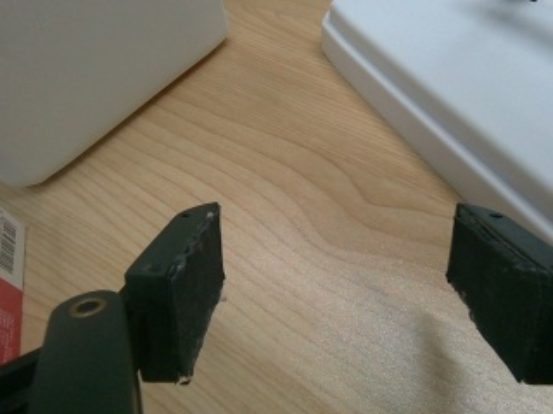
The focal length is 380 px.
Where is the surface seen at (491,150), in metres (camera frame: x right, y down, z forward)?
(0.077, -0.020, 0.128)

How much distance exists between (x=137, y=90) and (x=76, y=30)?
0.136 feet

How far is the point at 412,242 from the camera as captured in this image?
0.139 m

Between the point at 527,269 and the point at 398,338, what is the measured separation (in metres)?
0.063

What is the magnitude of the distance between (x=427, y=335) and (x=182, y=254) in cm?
8.6

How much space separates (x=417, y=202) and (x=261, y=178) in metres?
0.068

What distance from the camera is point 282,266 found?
14.3cm

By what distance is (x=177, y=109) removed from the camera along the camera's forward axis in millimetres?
211

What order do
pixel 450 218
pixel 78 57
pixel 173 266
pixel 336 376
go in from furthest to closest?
pixel 78 57
pixel 450 218
pixel 336 376
pixel 173 266

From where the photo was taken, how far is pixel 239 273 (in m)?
0.144

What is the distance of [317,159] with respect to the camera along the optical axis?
17.2cm

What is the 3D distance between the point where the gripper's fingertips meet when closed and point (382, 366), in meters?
0.047

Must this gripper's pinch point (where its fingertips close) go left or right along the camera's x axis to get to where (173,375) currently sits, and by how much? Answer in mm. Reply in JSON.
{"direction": "left", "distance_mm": 36}

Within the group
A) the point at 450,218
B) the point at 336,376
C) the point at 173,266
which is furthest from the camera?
the point at 450,218

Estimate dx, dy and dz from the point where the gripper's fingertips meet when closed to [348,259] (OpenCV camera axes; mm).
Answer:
(10, 13, 28)

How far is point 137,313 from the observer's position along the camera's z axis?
0.070m

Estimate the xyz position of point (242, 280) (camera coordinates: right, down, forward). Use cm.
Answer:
(-1.2, 2.8, 14.2)

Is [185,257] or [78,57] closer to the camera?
[185,257]

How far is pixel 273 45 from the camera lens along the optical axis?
0.773 ft

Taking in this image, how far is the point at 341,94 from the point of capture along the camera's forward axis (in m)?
0.197

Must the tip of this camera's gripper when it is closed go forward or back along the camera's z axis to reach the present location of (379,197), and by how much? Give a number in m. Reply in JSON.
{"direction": "forward", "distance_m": 0.042}

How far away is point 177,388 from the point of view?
12.3 cm

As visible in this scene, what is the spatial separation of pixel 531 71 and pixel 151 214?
0.556 feet

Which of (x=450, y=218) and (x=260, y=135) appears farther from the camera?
(x=260, y=135)

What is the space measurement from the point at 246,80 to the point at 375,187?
10.7 centimetres

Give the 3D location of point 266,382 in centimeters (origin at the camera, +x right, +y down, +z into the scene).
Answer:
(-0.3, 5.6, 12.0)

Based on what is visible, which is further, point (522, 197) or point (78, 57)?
point (78, 57)
